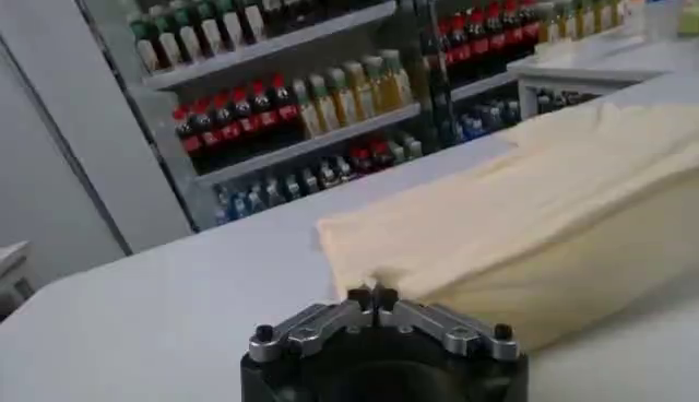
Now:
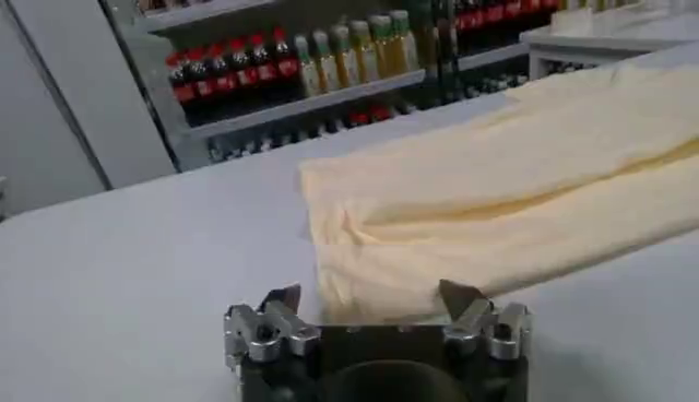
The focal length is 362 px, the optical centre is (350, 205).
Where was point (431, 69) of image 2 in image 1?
[426, 102]
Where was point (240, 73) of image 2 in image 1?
[244, 121]
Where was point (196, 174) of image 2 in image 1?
[214, 233]
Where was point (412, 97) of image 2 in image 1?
[409, 129]
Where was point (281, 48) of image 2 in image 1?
[281, 94]
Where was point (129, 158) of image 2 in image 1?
[138, 206]
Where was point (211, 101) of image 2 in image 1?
[217, 149]
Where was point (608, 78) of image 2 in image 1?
[592, 118]
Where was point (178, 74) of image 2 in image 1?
[184, 127]
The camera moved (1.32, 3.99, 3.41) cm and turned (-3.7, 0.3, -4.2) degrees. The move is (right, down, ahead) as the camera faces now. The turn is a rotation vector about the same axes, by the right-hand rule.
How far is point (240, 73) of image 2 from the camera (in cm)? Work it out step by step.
Same point in image 1: (244, 121)
Lens distortion: small
With the camera's turn undone = (244, 121) rotated by (3.7, -0.3, 4.2) degrees = (247, 88)
Shift in y = 88 - 73 = 15 px
Pixels from centre = 88 - 205 = -117 px
Depth = (focal length · move down - pixels from centre · move ahead) / shift = (362 · 3.99 - (-117) · 3.41) / 15 = (1444.38 - (-398.97)) / 15 = 1843.35 / 15 = 122.9 cm
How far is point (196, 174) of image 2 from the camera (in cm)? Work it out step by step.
Same point in image 1: (214, 233)
Lens distortion: small
With the camera's turn undone = (214, 233) rotated by (3.7, -0.3, 4.2) degrees = (211, 200)
Shift in y = 200 - 174 = 26 px
Pixels from centre = 200 - 205 = -5 px
Depth = (focal length · move down - pixels from centre · move ahead) / shift = (362 · 3.99 - (-5) · 3.41) / 26 = (1444.38 - (-17.05)) / 26 = 1461.43 / 26 = 56.2 cm
